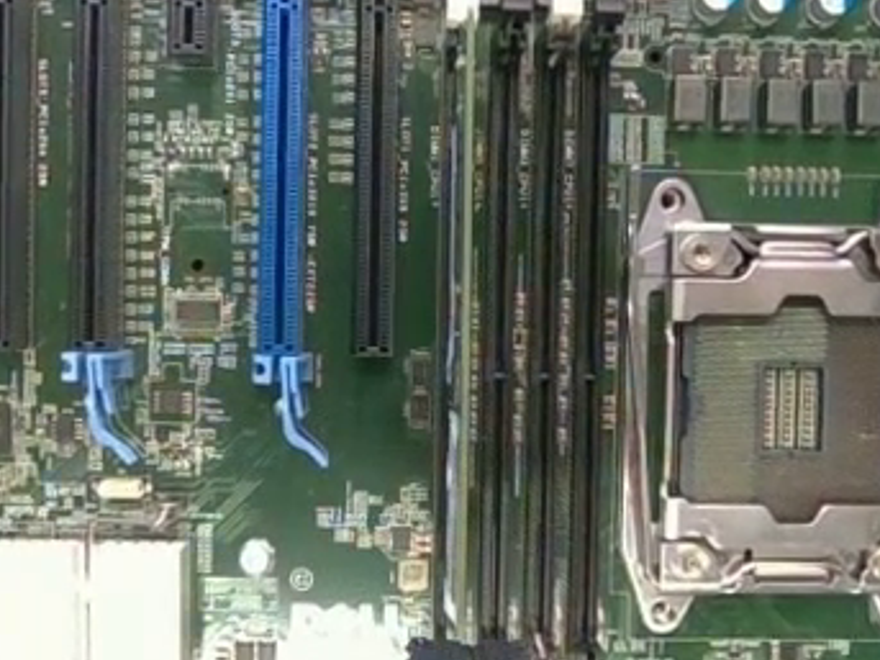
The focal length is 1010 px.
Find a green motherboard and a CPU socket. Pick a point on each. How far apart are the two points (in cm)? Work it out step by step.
Green motherboard: pixel (262, 514), depth ≈ 23.0 cm
CPU socket: pixel (799, 463), depth ≈ 23.1 cm
Offset across the image ≈ 12.3 cm
Depth offset = 23.1 − 23.0 = 0.1 cm
Total distance = √(offset across the image² + depth offset²) = √(12.3² + 0.1²) = 12.3 cm
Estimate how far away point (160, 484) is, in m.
0.229
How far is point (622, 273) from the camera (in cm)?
23.0
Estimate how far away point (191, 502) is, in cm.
23.0
